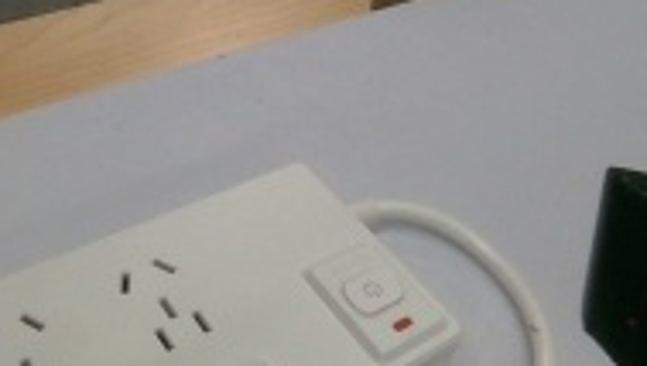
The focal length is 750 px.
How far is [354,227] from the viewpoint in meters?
0.258

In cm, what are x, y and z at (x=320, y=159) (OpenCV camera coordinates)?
(-0.2, -1.0, 31.7)

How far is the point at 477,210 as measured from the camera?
0.314m

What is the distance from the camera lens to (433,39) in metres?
0.399

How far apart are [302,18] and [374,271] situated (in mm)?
227

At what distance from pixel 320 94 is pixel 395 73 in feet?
0.145

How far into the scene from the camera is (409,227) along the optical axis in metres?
0.296

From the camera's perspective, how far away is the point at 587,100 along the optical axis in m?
0.383

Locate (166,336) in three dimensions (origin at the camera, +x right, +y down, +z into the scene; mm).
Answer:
(-46, 45, 212)

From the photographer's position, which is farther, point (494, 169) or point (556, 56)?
point (556, 56)

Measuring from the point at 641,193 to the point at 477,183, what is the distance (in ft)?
0.759

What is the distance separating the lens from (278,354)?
217 millimetres

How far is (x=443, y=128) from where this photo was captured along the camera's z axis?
1.141ft

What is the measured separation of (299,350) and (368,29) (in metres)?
0.220

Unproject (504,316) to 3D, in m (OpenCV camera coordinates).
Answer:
(0.062, 0.047, 0.275)

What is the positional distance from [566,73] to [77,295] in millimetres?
280

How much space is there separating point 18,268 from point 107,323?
57mm

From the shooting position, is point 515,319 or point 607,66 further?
point 607,66

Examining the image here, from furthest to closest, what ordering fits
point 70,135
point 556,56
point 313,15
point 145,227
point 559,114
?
point 313,15, point 556,56, point 559,114, point 70,135, point 145,227

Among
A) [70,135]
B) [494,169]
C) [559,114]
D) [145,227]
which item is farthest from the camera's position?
[559,114]

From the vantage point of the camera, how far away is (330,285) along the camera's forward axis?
9.32 inches

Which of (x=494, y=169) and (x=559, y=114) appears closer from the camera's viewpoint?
(x=494, y=169)

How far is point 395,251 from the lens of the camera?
0.939ft
